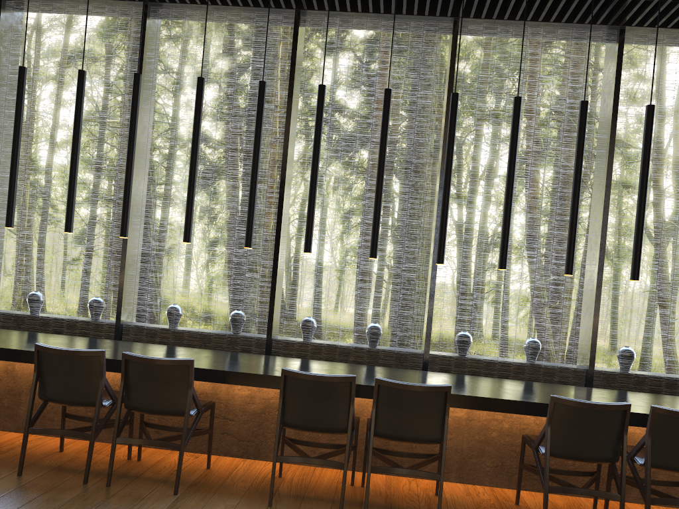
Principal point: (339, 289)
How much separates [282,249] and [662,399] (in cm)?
347

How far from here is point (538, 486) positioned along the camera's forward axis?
166 inches

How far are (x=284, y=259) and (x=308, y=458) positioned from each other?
106 inches

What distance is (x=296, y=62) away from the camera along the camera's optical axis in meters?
5.62

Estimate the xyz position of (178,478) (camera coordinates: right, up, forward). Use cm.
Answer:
(-98, -116, 358)

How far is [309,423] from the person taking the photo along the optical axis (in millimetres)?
3625

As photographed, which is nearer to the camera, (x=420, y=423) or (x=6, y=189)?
(x=420, y=423)

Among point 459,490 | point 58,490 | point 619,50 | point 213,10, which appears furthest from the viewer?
point 213,10

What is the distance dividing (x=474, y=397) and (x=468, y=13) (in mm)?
3611

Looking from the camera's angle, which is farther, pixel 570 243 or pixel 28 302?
pixel 28 302

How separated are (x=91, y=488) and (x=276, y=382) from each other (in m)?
1.30

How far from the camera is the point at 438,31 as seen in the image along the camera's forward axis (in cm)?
554

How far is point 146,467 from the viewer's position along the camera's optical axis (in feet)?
13.2

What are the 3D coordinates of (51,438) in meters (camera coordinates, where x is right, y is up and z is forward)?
(-2.20, -1.14, 4.48)

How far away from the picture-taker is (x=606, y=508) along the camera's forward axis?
3878mm

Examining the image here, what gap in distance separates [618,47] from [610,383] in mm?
3073

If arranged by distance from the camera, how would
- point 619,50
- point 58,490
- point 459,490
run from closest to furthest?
point 58,490, point 459,490, point 619,50

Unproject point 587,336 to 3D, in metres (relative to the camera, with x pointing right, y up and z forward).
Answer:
(2.31, -0.44, 5.48)

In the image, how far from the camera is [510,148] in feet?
14.0

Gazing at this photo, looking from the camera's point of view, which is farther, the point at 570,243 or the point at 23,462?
the point at 570,243

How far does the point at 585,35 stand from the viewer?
5.43m

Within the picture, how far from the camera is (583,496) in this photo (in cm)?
420

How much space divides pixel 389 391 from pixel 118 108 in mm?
18560
